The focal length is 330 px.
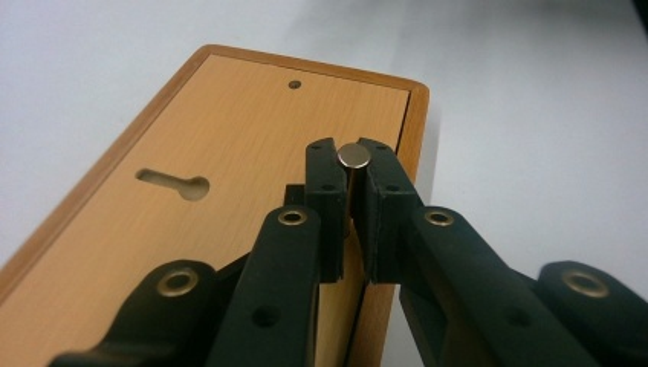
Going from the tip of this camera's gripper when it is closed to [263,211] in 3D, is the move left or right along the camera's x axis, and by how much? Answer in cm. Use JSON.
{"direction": "left", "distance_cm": 2.6}

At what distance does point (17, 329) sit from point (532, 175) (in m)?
0.20

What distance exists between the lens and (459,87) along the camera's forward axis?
0.19 meters

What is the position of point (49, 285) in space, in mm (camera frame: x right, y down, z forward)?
(-88, 32, 105)

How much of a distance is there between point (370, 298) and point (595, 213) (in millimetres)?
114

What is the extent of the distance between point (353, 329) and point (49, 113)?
19.9cm

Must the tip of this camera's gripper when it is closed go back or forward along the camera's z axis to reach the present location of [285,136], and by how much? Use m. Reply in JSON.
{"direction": "forward", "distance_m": 0.034}

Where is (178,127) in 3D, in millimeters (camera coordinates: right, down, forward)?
(-64, -25, 145)

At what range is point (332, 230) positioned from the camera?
83 millimetres

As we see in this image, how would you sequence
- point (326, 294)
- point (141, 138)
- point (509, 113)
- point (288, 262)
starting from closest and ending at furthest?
point (288, 262)
point (326, 294)
point (141, 138)
point (509, 113)

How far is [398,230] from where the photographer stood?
82 millimetres

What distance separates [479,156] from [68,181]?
0.644ft

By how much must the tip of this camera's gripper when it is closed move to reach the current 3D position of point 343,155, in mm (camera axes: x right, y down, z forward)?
(1, -4, -12)

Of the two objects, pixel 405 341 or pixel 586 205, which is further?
pixel 586 205

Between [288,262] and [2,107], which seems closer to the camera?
[288,262]

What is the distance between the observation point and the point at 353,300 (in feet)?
0.32

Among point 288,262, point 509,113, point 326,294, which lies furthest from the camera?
point 509,113

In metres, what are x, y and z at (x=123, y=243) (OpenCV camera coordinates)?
(-0.069, 0.021, 0.113)

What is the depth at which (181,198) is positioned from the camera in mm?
123

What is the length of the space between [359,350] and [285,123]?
94 mm

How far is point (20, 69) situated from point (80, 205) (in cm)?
14.9

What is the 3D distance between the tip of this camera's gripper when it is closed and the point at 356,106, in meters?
0.05

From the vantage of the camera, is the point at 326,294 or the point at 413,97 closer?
the point at 326,294

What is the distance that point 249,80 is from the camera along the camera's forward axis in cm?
16.3

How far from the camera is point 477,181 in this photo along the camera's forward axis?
153 mm

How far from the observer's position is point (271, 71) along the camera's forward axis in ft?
0.55

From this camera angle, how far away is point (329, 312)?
9.4 centimetres
